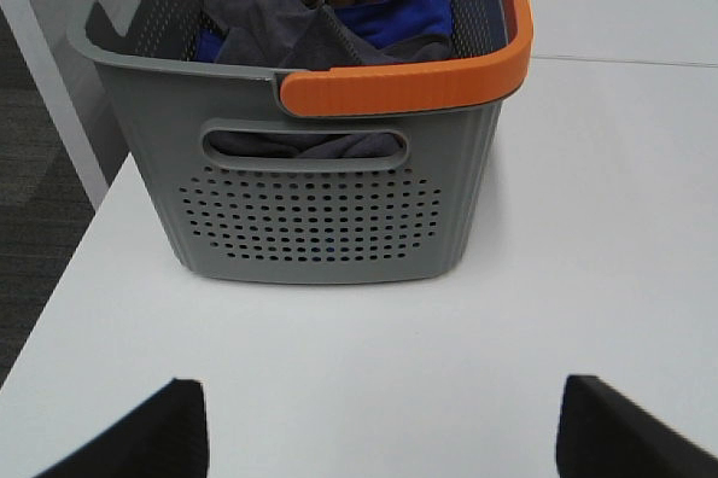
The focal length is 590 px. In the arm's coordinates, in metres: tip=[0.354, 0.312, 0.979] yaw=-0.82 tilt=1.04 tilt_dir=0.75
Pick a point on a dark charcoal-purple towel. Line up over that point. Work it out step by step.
Dark charcoal-purple towel: pixel (305, 44)
Spot straight below the gripper: below the image
Error right in the image ≈ -0.056 m
Error up in the image ≈ 0.391 m
Image right, in the arm's axes = (cos(yaw), sin(yaw)) = (cos(-0.82), sin(-0.82)) = (0.682, -0.731)
Image up, in the arm's axes = (-sin(yaw), cos(yaw)) = (0.731, 0.682)
Move = error right · image right + error up · image up = -0.056 · (0.682, -0.731) + 0.391 · (0.731, 0.682) = (0.248, 0.308) m
Target = tip + move = (0.354, 0.312) + (0.248, 0.308) = (0.602, 0.620) m
Length of the move = √(0.248² + 0.308²) = 0.395 m
Lined up before moving (within 0.02 m)? 0.395 ≥ 0.02, so no
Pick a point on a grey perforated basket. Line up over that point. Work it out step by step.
Grey perforated basket: pixel (317, 217)
Spot straight below the gripper: below the image
Error right in the image ≈ -0.037 m
Error up in the image ≈ 0.221 m
Image right, in the arm's axes = (cos(yaw), sin(yaw)) = (cos(-0.82), sin(-0.82)) = (0.682, -0.731)
Image up, in the arm's axes = (-sin(yaw), cos(yaw)) = (0.731, 0.682)
Move = error right · image right + error up · image up = -0.037 · (0.682, -0.731) + 0.221 · (0.731, 0.682) = (0.136, 0.178) m
Target = tip + move = (0.354, 0.312) + (0.136, 0.178) = (0.490, 0.490) m
Length of the move = √(0.136² + 0.178²) = 0.224 m
Lined up before moving (within 0.02 m)? 0.224 ≥ 0.02, so no
